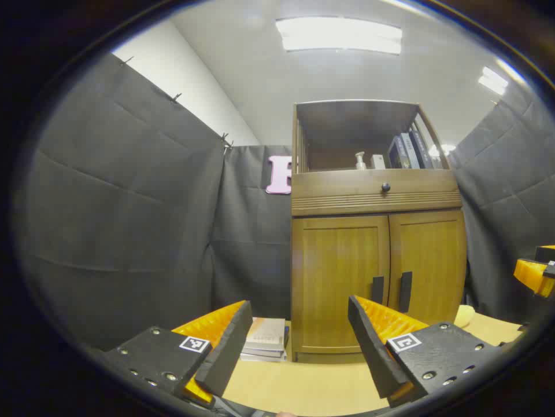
Q: Tell me the distance from the camera to the spot at pixel (159, 277). Give it in centimeters. Format: JSON
A: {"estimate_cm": 71}
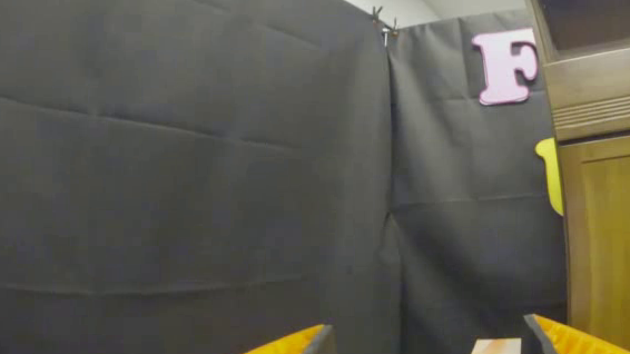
Q: Tell me the distance from the camera to the spot at pixel (512, 171). Give it in centimeters. Format: JSON
A: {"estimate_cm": 101}
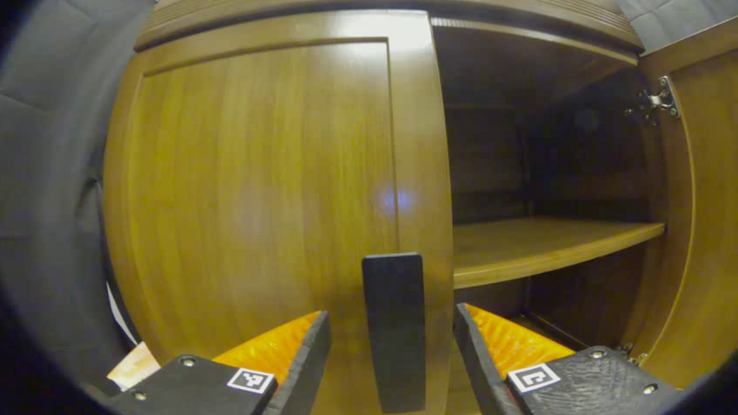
Q: Tell me the distance from the camera to the spot at pixel (227, 338). Give it in centimeters. Format: JSON
A: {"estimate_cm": 18}
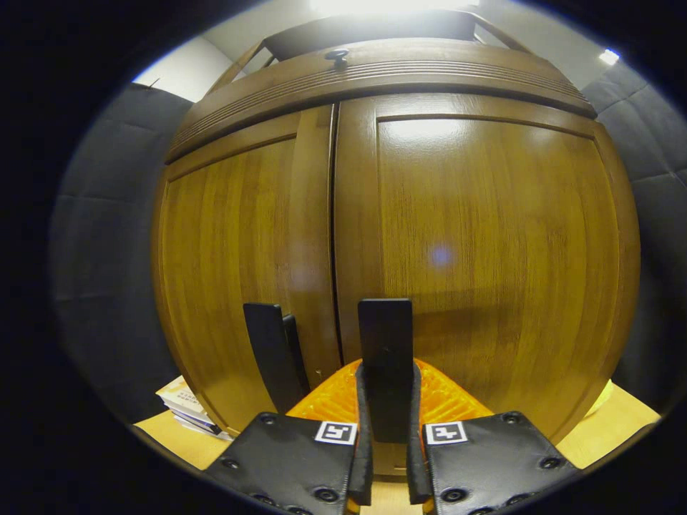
Q: Tell me the distance from the camera to the shoe cabinet at (388, 214). Give it in centimeters. Format: JSON
A: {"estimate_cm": 15}
